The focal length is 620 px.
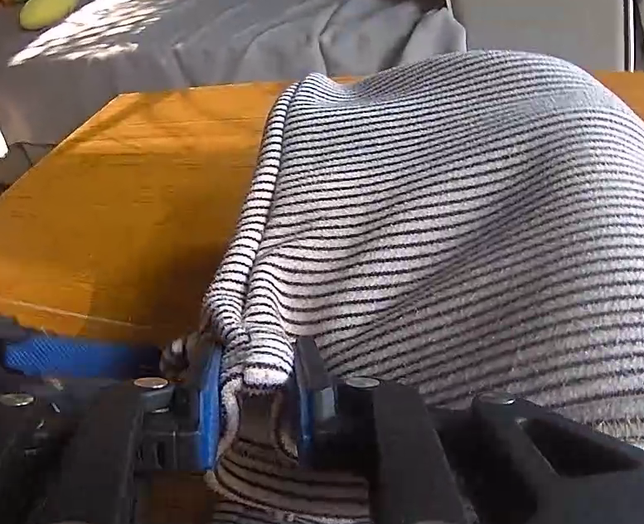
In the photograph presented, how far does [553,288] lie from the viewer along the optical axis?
127mm

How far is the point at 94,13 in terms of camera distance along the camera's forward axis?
1209mm

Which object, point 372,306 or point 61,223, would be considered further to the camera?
point 61,223

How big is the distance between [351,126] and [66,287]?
0.190 m

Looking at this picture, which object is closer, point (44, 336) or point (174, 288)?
point (44, 336)

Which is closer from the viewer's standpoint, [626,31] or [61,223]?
[61,223]

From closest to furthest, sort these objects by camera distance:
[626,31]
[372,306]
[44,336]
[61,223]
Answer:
1. [372,306]
2. [44,336]
3. [61,223]
4. [626,31]

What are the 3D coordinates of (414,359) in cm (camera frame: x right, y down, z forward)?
(2.1, 2.2, 13.8)

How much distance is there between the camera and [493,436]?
0.081m

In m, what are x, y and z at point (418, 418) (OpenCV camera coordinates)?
(0.014, 0.023, 0.087)

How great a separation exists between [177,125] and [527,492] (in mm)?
424

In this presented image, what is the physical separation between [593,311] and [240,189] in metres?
0.261

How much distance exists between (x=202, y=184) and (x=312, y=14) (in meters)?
0.586

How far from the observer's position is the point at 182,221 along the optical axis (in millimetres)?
338

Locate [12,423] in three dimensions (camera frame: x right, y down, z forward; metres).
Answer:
(-0.044, 0.024, 0.079)

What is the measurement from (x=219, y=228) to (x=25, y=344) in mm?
139

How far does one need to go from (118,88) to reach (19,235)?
770 mm

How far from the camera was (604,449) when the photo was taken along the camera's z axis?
2.93 inches

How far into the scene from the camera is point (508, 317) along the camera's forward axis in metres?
0.131

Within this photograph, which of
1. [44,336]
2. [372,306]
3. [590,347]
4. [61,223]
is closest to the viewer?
[590,347]

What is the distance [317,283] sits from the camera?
0.541ft

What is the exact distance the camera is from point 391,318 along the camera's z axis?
15.1 cm

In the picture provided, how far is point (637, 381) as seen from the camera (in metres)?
0.104
